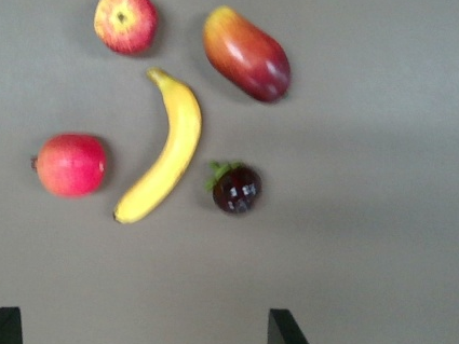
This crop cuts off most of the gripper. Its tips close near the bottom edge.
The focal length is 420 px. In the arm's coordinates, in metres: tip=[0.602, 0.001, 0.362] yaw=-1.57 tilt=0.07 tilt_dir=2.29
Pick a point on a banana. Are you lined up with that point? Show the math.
Banana: at (157, 183)
Going straight down, the gripper lands at: (177, 182)
Error right in the picture ≈ -0.023 m
Error up in the picture ≈ 0.006 m
Picture right, in the arm's axes = (cos(yaw), sin(yaw)) = (cos(-1.57), sin(-1.57)) = (0.001, -1.000)
Picture up, in the arm's axes = (-sin(yaw), cos(yaw)) = (1.000, 0.001)
Move = error right × picture right + error up × picture up = -0.023 × (0.001, -1.000) + 0.006 × (1.000, 0.001) = (0.006, 0.023) m
Target = tip + move = (0.602, 0.001) + (0.006, 0.023) = (0.608, 0.024) m
Length of the move = √(0.006² + 0.023²) = 0.024 m
Lined up (within 0.02 m)? 0.024 ≥ 0.02, so no
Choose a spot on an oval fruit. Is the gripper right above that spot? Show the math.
Oval fruit: at (243, 52)
Going straight down, the gripper lands at: (177, 182)
Error right in the picture ≈ 0.076 m
Error up in the picture ≈ 0.151 m
Picture right, in the arm's axes = (cos(yaw), sin(yaw)) = (cos(-1.57), sin(-1.57)) = (0.001, -1.000)
Picture up, in the arm's axes = (-sin(yaw), cos(yaw)) = (1.000, 0.001)
Move = error right × picture right + error up × picture up = 0.076 × (0.001, -1.000) + 0.151 × (1.000, 0.001) = (0.151, -0.076) m
Target = tip + move = (0.602, 0.001) + (0.151, -0.076) = (0.753, -0.075) m
Length of the move = √(0.151² + (-0.076)²) = 0.169 m
Lined up (within 0.02 m)? 0.169 ≥ 0.02, so no
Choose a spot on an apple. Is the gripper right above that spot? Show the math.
Apple: at (125, 23)
Going straight down, the gripper lands at: (177, 182)
Error right in the picture ≈ -0.049 m
Error up in the picture ≈ 0.183 m
Picture right, in the arm's axes = (cos(yaw), sin(yaw)) = (cos(-1.57), sin(-1.57)) = (0.001, -1.000)
Picture up, in the arm's axes = (-sin(yaw), cos(yaw)) = (1.000, 0.001)
Move = error right × picture right + error up × picture up = -0.049 × (0.001, -1.000) + 0.183 × (1.000, 0.001) = (0.183, 0.049) m
Target = tip + move = (0.602, 0.001) + (0.183, 0.049) = (0.785, 0.050) m
Length of the move = √(0.183² + 0.049²) = 0.189 m
Lined up (within 0.02 m)? 0.189 ≥ 0.02, so no
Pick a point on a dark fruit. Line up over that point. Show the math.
Dark fruit: at (235, 183)
Going straight down, the gripper lands at: (177, 182)
Error right in the picture ≈ 0.069 m
Error up in the picture ≈ 0.006 m
Picture right, in the arm's axes = (cos(yaw), sin(yaw)) = (cos(-1.57), sin(-1.57)) = (0.001, -1.000)
Picture up, in the arm's axes = (-sin(yaw), cos(yaw)) = (1.000, 0.001)
Move = error right × picture right + error up × picture up = 0.069 × (0.001, -1.000) + 0.006 × (1.000, 0.001) = (0.006, -0.069) m
Target = tip + move = (0.602, 0.001) + (0.006, -0.069) = (0.608, -0.068) m
Length of the move = √(0.006² + (-0.069)²) = 0.069 m
Already lined up (within 0.02 m)? 0.069 ≥ 0.02, so no
